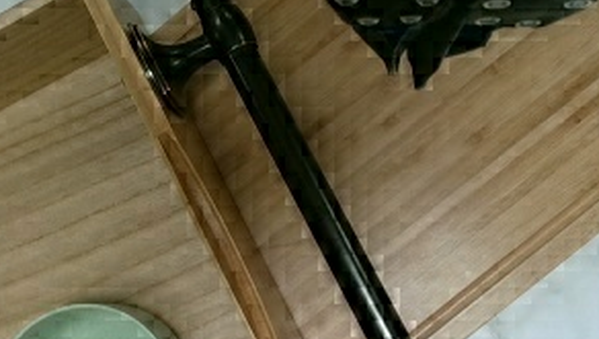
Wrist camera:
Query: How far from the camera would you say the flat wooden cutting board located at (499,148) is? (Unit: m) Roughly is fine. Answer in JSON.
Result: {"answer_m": 0.43}
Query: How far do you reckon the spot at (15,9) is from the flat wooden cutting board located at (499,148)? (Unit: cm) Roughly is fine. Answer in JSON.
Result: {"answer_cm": 32}
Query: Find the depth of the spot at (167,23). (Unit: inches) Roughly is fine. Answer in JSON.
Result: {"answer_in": 18}
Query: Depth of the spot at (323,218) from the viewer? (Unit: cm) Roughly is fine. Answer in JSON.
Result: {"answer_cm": 36}
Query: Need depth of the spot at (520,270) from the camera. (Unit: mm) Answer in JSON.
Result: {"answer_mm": 418}
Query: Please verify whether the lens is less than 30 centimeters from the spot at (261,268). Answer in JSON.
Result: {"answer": false}
